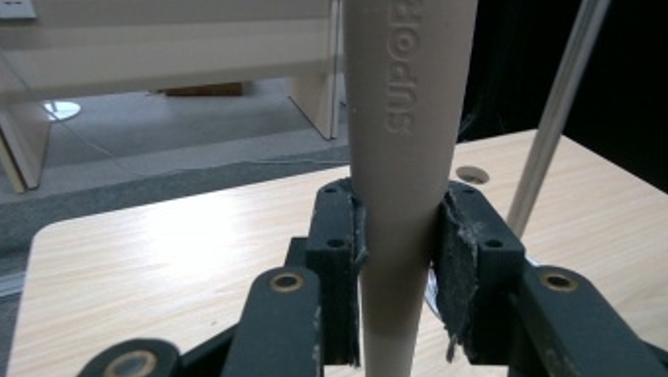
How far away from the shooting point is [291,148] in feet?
6.481

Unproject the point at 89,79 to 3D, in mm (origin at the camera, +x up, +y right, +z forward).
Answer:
(369, -823, 1485)

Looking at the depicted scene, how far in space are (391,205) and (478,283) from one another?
0.98 inches

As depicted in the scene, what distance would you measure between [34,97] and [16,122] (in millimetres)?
190

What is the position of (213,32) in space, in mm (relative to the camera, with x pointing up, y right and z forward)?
(567, -436, 1569)

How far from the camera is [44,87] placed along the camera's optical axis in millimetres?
1445

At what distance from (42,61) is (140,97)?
919 mm

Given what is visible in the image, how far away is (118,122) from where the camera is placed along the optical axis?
2.063 m

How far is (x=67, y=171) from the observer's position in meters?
1.715

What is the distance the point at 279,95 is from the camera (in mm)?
2456

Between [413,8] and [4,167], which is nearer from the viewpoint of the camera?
[413,8]

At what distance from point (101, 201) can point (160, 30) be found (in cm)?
64.2

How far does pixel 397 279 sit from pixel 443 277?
15 mm

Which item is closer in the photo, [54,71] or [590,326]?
[590,326]

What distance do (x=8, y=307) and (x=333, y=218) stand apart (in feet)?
4.623

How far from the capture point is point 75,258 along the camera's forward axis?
0.449 m

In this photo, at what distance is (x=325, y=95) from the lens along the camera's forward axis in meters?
1.966

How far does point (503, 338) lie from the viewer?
7.9 centimetres

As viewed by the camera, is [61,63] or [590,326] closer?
[590,326]

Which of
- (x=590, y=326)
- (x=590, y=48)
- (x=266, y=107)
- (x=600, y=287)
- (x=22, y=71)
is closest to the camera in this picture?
(x=590, y=326)

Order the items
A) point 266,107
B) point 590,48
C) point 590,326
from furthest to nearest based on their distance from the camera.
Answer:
point 266,107, point 590,48, point 590,326

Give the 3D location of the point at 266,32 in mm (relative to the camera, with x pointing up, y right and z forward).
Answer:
(600, -258, 1650)

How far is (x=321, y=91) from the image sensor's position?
1.991 meters
